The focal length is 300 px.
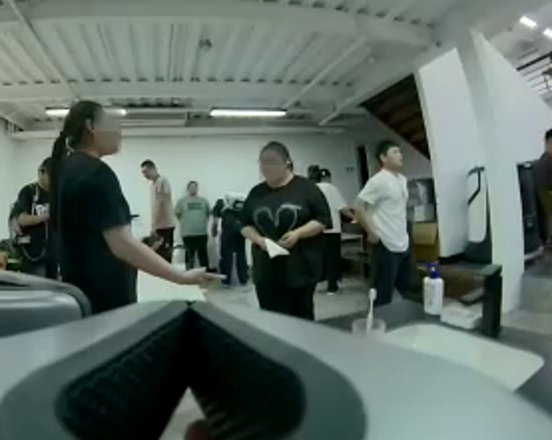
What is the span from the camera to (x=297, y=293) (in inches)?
67.30

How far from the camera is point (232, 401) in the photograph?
9.7 cm

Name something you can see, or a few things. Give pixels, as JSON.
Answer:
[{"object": "toothbrush", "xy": [371, 309]}]

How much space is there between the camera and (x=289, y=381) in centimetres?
7.4

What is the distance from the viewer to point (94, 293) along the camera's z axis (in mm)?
751

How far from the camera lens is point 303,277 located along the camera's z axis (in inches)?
65.43

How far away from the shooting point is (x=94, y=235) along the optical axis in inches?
28.69
